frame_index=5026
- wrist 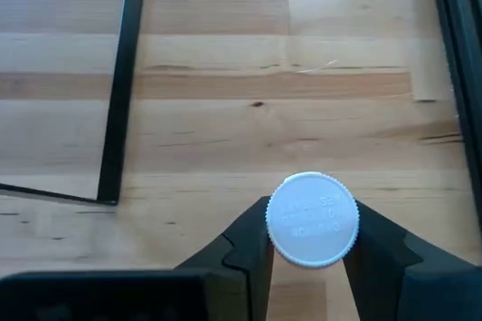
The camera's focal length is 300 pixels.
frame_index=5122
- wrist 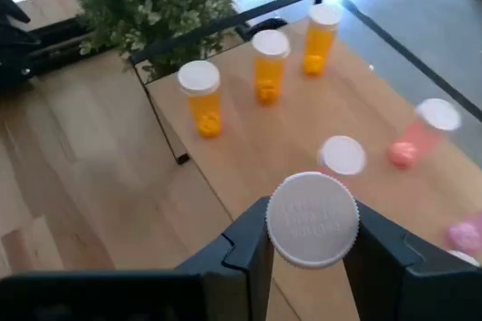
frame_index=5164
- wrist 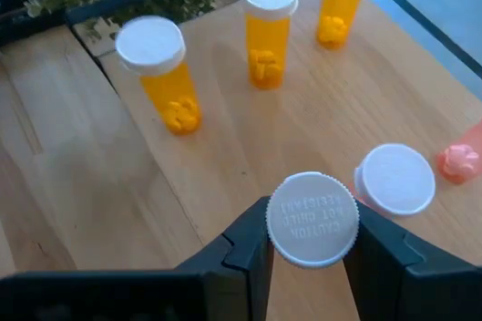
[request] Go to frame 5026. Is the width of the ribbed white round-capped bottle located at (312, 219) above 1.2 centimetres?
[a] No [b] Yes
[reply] [b] Yes
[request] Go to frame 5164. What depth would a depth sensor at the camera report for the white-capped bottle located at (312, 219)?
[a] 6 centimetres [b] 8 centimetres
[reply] [b] 8 centimetres
